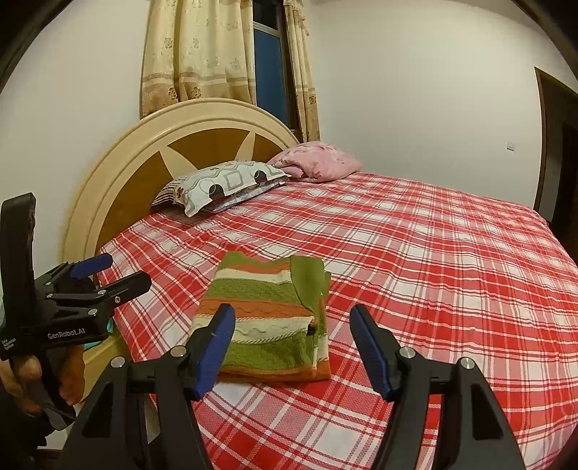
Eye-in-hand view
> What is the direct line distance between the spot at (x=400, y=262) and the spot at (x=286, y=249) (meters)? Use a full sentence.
Measured point to point, the spot at (x=400, y=262) and the spot at (x=286, y=249) are 0.287 m apart.
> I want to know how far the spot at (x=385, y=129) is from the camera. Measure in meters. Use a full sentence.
Along the camera's viewing axis, the spot at (x=385, y=129) is 1.716 m out.
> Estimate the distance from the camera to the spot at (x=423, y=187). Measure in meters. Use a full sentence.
The spot at (x=423, y=187) has a depth from the camera of 1.114 m.
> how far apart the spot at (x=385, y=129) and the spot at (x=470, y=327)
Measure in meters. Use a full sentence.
The distance from the spot at (x=385, y=129) to the spot at (x=470, y=327) is 1.976 m.
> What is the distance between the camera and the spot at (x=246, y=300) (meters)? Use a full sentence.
From the lens, the spot at (x=246, y=300) is about 0.337 m away.
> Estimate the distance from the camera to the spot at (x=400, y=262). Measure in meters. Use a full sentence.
The camera sees the spot at (x=400, y=262) at a depth of 0.491 m.
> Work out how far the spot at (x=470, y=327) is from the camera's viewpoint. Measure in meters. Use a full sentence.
Judging by eye, the spot at (x=470, y=327) is 0.287 m from the camera.
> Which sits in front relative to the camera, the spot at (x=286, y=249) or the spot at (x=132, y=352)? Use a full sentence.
Depth-wise, of the spot at (x=286, y=249) and the spot at (x=132, y=352), the nearer is the spot at (x=132, y=352).
